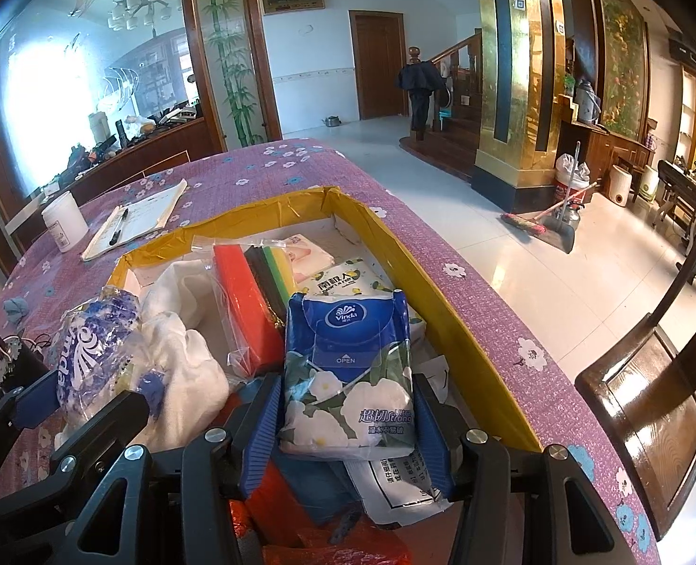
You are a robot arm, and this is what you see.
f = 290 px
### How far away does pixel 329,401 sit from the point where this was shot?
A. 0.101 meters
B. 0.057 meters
A. 0.101 meters

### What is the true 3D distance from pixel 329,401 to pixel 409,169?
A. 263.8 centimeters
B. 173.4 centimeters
A. 263.8 centimeters

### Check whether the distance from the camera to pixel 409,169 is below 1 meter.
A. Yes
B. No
B. No

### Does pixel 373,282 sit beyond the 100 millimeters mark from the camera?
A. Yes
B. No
A. Yes

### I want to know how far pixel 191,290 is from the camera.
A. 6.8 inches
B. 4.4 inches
A. 6.8 inches

